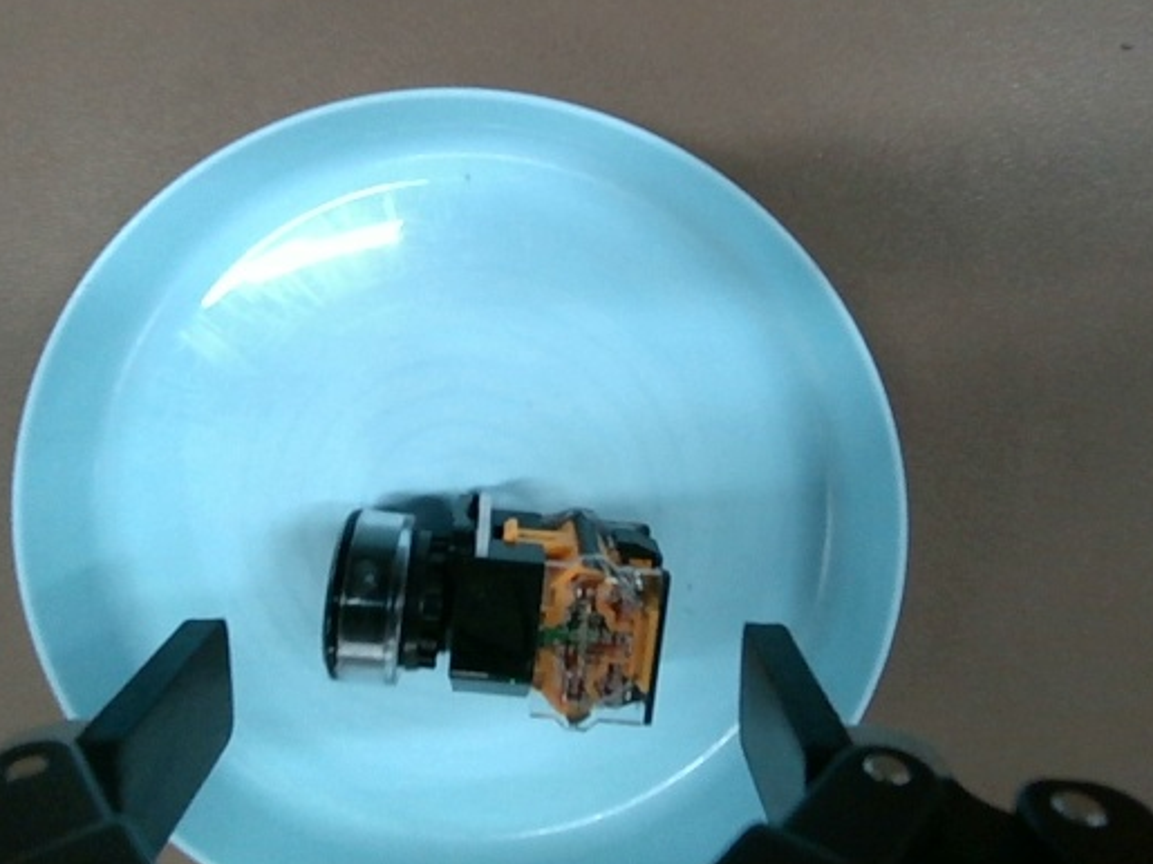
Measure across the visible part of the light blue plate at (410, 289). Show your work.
Real span ≈ 18.3 cm
Edges: (16, 480), (901, 480)
Span in the image = 901 - 16 = 885 px
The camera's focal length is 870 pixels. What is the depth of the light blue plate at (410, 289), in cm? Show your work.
Distance = focal length · real span / span in the image = 870 · 18.3 / 885 = 18.0 cm
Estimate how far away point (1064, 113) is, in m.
0.185
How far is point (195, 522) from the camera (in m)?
0.194
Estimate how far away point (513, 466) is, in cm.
19.3
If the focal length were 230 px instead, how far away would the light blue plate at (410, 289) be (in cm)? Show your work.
Distance = focal length · real span / span in the image = 230 · 18.3 / 885 = 4.8 cm
